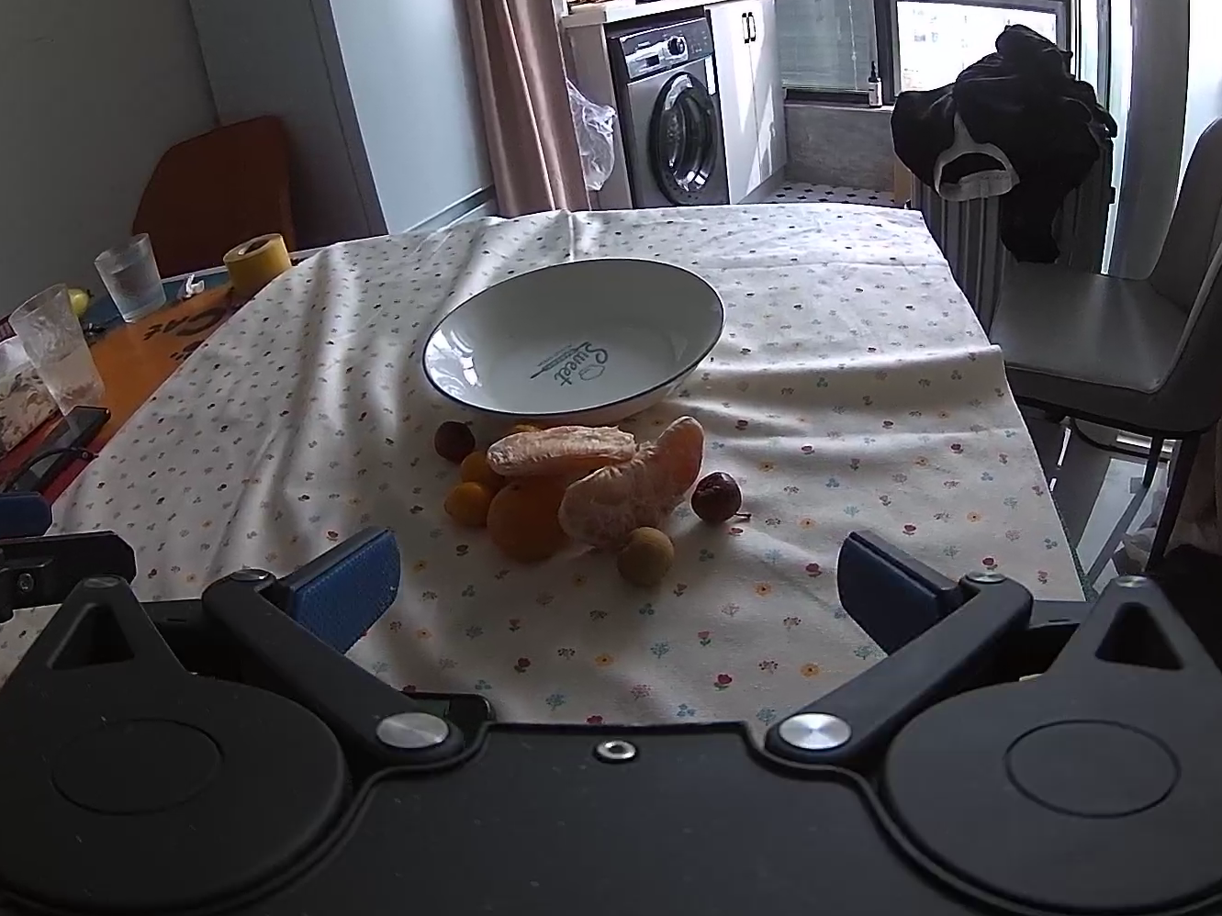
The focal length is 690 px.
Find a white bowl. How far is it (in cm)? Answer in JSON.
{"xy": [578, 339], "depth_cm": 50.8}
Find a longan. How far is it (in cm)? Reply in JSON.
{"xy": [644, 554], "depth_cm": 30.7}
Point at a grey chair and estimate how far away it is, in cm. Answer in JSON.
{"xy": [1166, 316], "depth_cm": 92.2}
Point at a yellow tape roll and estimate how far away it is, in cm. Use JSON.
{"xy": [259, 261], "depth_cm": 71.7}
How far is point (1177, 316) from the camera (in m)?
0.908
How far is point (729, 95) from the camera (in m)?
2.325
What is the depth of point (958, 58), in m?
2.391
